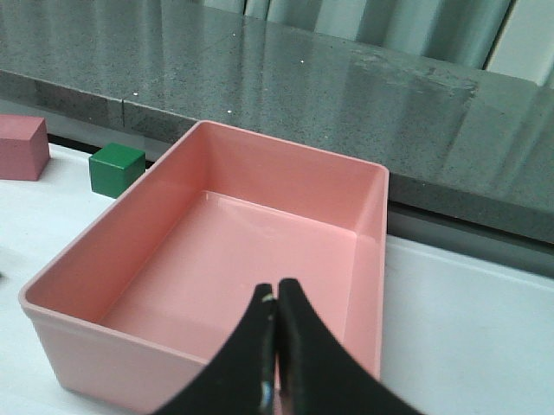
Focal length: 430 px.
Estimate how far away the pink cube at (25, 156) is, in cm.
55.3
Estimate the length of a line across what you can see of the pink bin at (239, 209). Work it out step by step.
Real size ~ 25.2 cm
Edge pixels: (52, 261), (383, 275)
Size in the image = sqrt((383 - 52)**2 + (275 - 261)**2) = 331 px
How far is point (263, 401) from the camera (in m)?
0.064
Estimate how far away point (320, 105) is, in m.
0.662
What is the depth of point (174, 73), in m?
0.665
